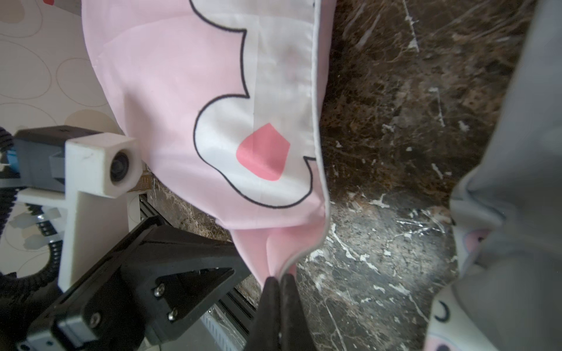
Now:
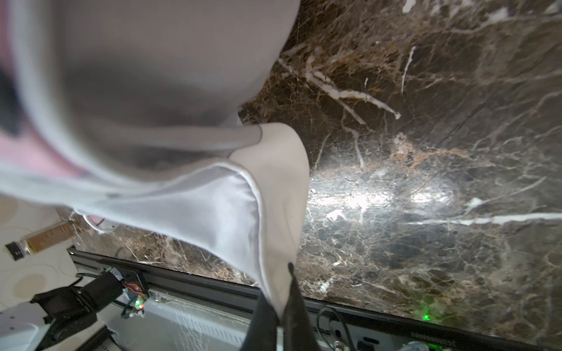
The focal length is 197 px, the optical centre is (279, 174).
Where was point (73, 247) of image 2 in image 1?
[145, 196]
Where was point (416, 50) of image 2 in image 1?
out of view
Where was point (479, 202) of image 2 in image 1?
out of view
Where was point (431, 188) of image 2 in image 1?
out of view
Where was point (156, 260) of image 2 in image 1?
hidden
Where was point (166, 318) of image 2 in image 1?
[209, 334]
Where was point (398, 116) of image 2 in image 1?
out of view
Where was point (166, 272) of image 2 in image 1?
[235, 295]
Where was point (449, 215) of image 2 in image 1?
out of view
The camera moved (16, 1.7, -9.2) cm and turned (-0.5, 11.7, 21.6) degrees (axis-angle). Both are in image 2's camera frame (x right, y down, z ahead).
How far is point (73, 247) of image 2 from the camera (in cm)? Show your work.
Match in image 1: (145, 196)
Lens distortion: small
Without the rotation = (145, 196) rotated by (0.5, -11.7, -21.6) degrees = (99, 263)
Shift in x = 99 - 73 = 26 px
Pixels from centre = 99 - 279 = -180 px
Depth = (focal length × move right - pixels from centre × move ahead) / shift = (197 × 16 - (-180) × (-9.2)) / 26 = (3152 - 1656) / 26 = 1496 / 26 = 57.5 cm
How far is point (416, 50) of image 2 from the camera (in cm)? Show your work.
Match in image 1: out of view, so can't triangulate
Depth by eye ≈ 13.6 cm
